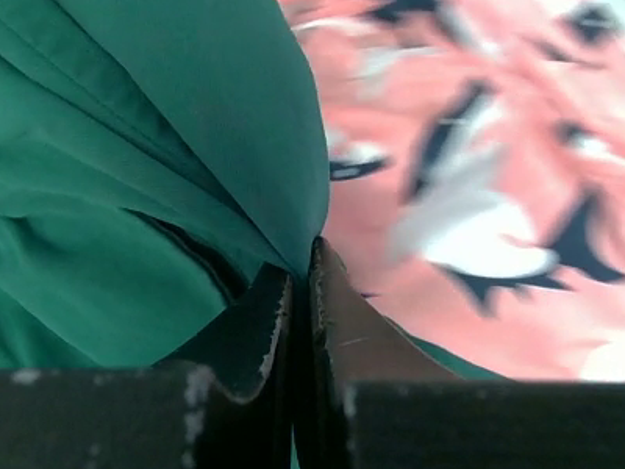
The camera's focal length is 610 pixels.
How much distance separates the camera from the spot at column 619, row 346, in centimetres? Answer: 32.6 centimetres
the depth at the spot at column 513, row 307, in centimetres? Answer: 32.6 centimetres
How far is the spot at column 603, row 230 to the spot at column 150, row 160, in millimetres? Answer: 242 millimetres
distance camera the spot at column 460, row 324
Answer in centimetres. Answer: 32.8 centimetres
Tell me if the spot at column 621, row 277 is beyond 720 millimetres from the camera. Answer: no
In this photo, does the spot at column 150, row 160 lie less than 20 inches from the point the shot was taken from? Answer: yes
